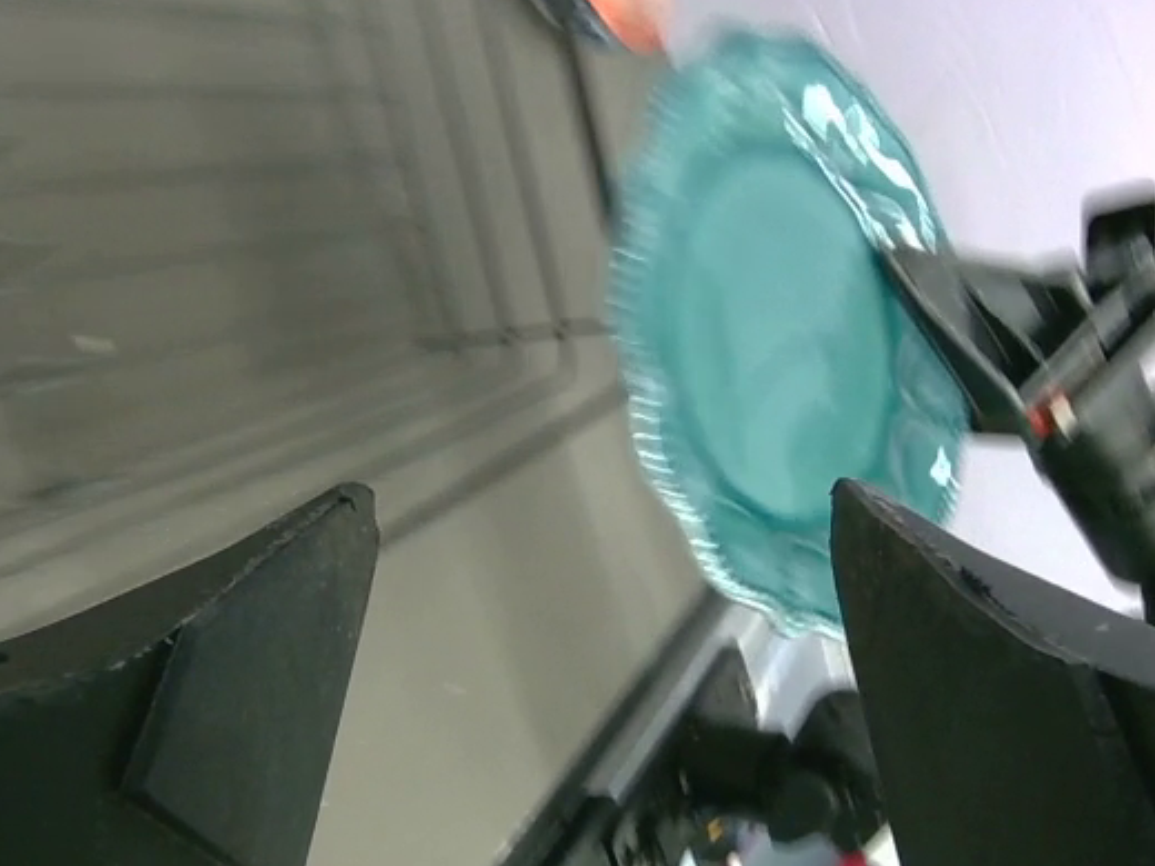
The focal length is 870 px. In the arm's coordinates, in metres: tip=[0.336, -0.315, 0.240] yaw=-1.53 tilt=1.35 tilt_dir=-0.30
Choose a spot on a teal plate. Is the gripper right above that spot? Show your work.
Teal plate: pixel (782, 376)
Where the gripper would land: (27, 570)
Gap right in the image ~ 0.148 m
Gap up in the image ~ 0.067 m
Image right, in the arm's axes = (cos(yaw), sin(yaw)) = (cos(-1.53), sin(-1.53)) = (0.041, -0.999)
Image up, in the arm's axes = (-sin(yaw), cos(yaw)) = (0.999, 0.041)
Move = gap right * image right + gap up * image up = 0.148 * (0.041, -0.999) + 0.067 * (0.999, 0.041) = (0.073, -0.145) m
Goal = tip + move = (0.336, -0.315) + (0.073, -0.145) = (0.409, -0.460) m
Distance to move = sqrt(0.073**2 + (-0.145)**2) = 0.162 m
Lined up (within 0.02 m)? 0.162 >= 0.02, so no
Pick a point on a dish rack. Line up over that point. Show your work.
Dish rack: pixel (214, 232)
Where the gripper would land: (27, 570)
Gap right in the image ~ 0.041 m
Gap up in the image ~ 0.134 m
Image right, in the arm's axes = (cos(yaw), sin(yaw)) = (cos(-1.53), sin(-1.53)) = (0.041, -0.999)
Image up, in the arm's axes = (-sin(yaw), cos(yaw)) = (0.999, 0.041)
Move = gap right * image right + gap up * image up = 0.041 * (0.041, -0.999) + 0.134 * (0.999, 0.041) = (0.136, -0.035) m
Goal = tip + move = (0.336, -0.315) + (0.136, -0.035) = (0.472, -0.350) m
Distance to move = sqrt(0.136**2 + (-0.035)**2) = 0.140 m
Lined up already (within 0.02 m)? 0.140 >= 0.02, so no
